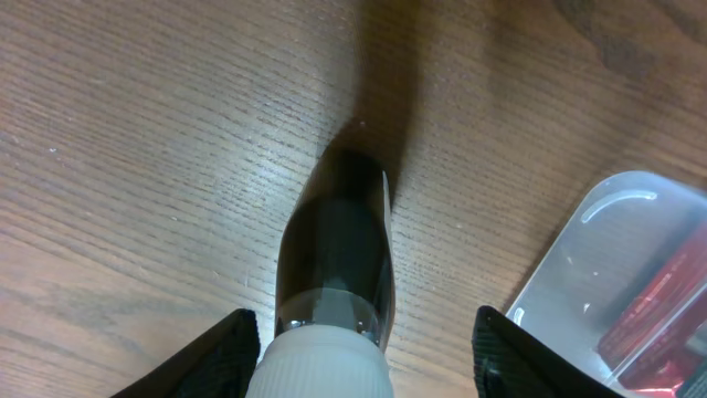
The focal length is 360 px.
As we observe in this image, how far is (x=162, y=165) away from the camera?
6.30 inches

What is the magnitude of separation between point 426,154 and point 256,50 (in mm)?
79

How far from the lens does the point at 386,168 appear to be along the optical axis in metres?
0.16

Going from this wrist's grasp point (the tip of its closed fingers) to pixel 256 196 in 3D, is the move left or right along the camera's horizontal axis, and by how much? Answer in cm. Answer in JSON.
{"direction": "left", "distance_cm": 4.5}

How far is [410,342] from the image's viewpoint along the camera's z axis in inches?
7.82

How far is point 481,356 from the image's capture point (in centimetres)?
8.9

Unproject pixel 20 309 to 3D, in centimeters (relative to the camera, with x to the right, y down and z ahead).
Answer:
(-19.2, 6.2, 20.3)

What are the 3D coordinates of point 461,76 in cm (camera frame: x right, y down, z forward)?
(4.0, -4.7, 13.8)

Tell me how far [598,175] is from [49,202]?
9.96 inches

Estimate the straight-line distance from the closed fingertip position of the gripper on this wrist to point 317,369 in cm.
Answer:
3.1

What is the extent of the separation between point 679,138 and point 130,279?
0.866 ft

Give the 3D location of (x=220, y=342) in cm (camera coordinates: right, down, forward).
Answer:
(-2.8, 2.9, 7.3)

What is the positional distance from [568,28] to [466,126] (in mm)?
49

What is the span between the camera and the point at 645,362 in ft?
0.54

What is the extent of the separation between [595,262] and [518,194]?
0.06 metres

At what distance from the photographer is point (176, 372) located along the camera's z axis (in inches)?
2.43

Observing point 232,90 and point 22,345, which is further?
point 22,345

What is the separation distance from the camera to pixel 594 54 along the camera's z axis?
0.13 m

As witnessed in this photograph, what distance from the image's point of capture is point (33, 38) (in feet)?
0.46

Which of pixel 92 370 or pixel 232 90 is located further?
pixel 92 370

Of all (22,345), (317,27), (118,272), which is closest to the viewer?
(317,27)

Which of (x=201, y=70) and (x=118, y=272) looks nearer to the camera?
(x=201, y=70)

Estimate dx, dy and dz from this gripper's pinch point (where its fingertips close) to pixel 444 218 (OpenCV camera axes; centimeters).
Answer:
(4.1, -2.5, 6.9)

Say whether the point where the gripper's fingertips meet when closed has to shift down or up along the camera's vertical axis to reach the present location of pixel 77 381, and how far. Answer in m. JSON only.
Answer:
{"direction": "down", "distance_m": 0.083}

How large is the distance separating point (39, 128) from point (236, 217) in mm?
92

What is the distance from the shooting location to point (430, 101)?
0.14 metres

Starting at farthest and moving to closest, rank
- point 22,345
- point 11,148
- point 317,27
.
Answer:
point 22,345
point 11,148
point 317,27
